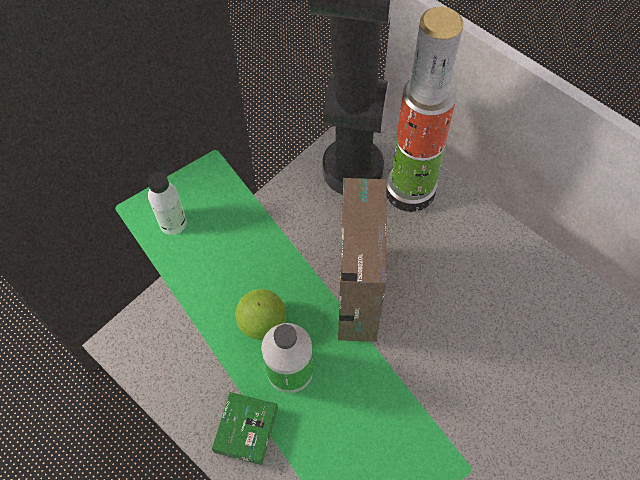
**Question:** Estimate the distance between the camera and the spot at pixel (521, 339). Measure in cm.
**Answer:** 110.2

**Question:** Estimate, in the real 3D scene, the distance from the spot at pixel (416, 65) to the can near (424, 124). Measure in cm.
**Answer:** 9.6

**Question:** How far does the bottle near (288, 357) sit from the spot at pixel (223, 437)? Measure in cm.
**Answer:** 15.5

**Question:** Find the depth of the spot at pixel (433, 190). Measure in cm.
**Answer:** 119.0

